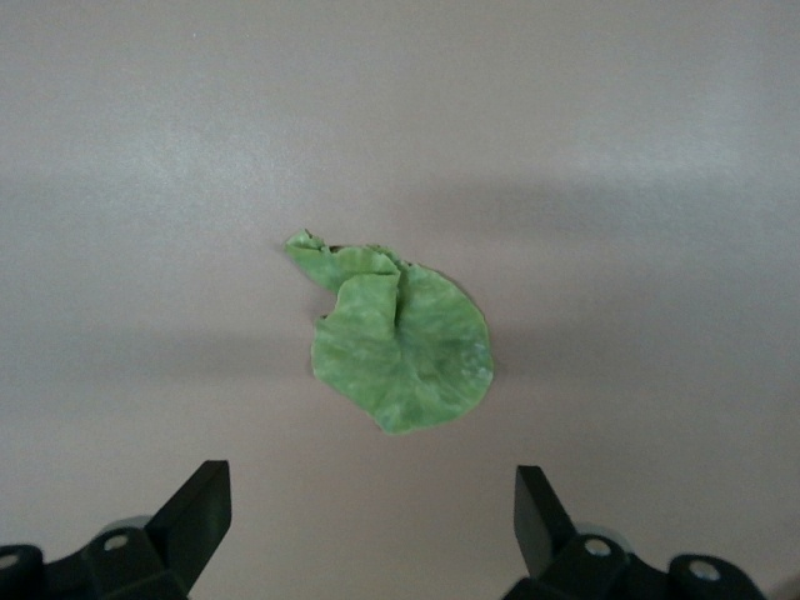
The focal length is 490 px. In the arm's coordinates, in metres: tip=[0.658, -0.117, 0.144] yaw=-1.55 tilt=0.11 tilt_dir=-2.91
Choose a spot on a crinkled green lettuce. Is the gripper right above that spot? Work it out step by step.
Crinkled green lettuce: at (401, 346)
Spot straight below the gripper: (382, 363)
Offset right in the image: about 0.012 m
Offset up in the image: about 0.010 m
Image right, in the arm's axes = (cos(yaw), sin(yaw)) = (cos(-1.55), sin(-1.55)) = (0.021, -1.000)
Image up, in the arm's axes = (-sin(yaw), cos(yaw)) = (1.000, 0.021)
Move = offset right * image right + offset up * image up = 0.012 * (0.021, -1.000) + 0.010 * (1.000, 0.021) = (0.010, -0.012) m
Goal = tip + move = (0.658, -0.117) + (0.010, -0.012) = (0.668, -0.129) m
Distance to move = sqrt(0.010^2 + (-0.012)^2) = 0.016 m
Lined up (within 0.02 m)? 0.016 < 0.02, so yes
